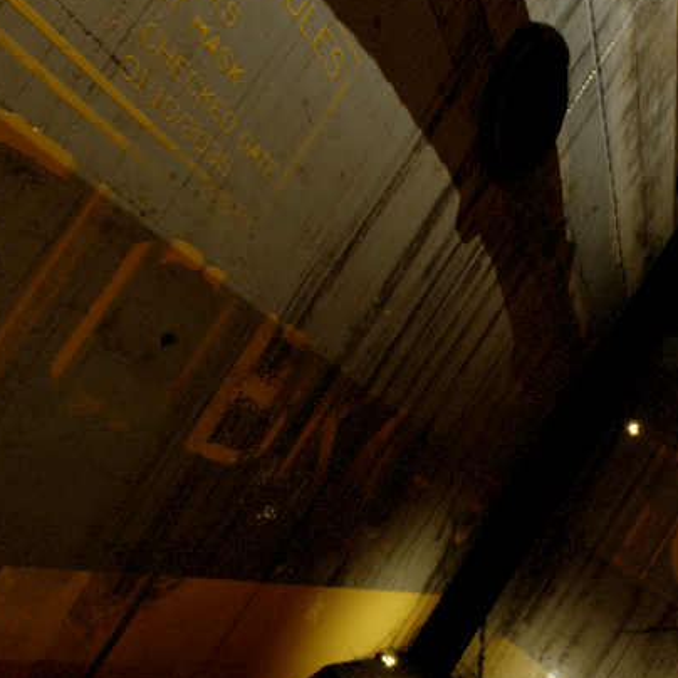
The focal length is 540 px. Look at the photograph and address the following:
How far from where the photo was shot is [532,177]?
3.69 metres

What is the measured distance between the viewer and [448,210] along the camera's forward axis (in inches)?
126

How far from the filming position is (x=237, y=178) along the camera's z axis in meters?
2.22

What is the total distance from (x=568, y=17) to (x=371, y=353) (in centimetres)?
226

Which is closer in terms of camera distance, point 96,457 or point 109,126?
point 109,126

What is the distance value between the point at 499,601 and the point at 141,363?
5256 millimetres

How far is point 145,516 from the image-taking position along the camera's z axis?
250 cm

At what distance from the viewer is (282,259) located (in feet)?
8.22

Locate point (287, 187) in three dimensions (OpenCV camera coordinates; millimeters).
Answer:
(-203, -624, 2387)

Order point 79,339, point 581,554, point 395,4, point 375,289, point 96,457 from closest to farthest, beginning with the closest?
point 79,339
point 96,457
point 395,4
point 375,289
point 581,554

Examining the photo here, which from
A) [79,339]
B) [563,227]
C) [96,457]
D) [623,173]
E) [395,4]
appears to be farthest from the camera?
[623,173]

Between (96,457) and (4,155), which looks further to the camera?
(96,457)

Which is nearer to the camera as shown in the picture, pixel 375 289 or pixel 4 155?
pixel 4 155

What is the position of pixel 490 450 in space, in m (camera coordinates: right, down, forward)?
(1.51, 1.11, 5.11)

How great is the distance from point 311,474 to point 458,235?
1.73m

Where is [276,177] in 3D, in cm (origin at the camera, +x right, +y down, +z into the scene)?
(-25, -65, 233)

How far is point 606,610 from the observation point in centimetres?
515

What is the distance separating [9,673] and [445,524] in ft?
12.3

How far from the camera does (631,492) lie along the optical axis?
552 cm

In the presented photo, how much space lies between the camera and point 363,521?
3917mm

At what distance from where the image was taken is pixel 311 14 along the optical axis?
2.18 meters

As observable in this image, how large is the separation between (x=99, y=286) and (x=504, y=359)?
3390mm

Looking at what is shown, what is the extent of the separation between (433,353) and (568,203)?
1.67 meters
